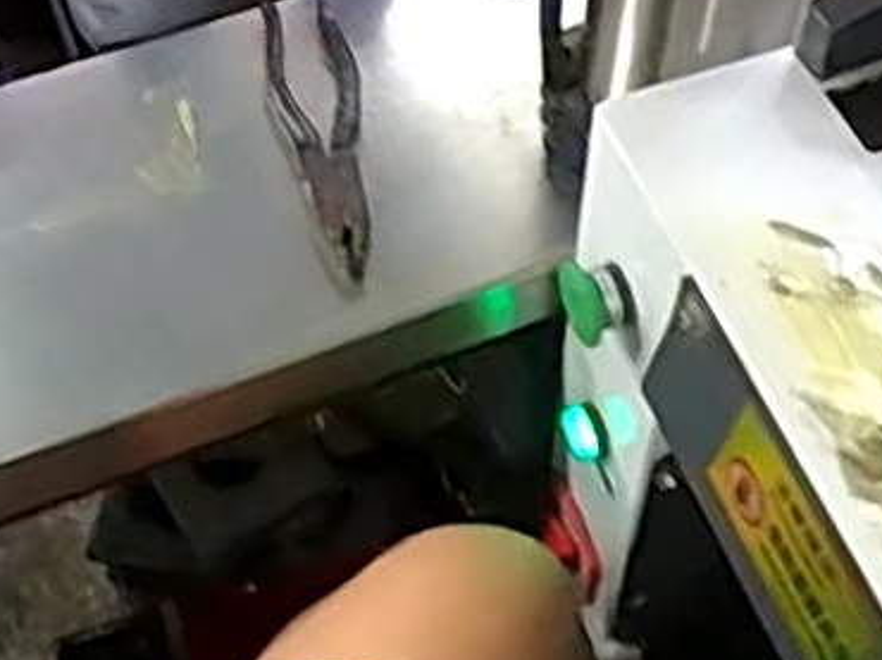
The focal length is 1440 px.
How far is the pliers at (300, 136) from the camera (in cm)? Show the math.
Edges: (321, 0), (347, 284)
Physical size parallel to the image plane ≈ 15.8 cm
Size in the image = √((347 − 321)² + (284 − 0)²) = 285 px
Distance from the camera = focal length × physical size ÷ size in the image = 1440 × 15.8 ÷ 285 = 79.8 cm
